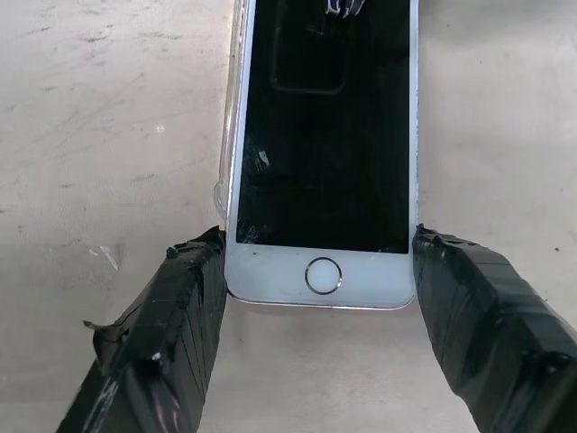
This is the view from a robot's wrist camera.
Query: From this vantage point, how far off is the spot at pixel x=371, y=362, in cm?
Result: 11.0 cm.
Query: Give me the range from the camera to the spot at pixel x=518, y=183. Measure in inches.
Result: 4.9 in.
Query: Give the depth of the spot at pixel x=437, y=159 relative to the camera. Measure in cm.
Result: 12.1 cm.
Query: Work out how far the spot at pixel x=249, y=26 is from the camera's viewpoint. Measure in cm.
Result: 10.5 cm.
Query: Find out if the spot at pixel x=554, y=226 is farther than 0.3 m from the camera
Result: No.
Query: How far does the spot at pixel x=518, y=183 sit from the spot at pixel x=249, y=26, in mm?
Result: 105 mm.
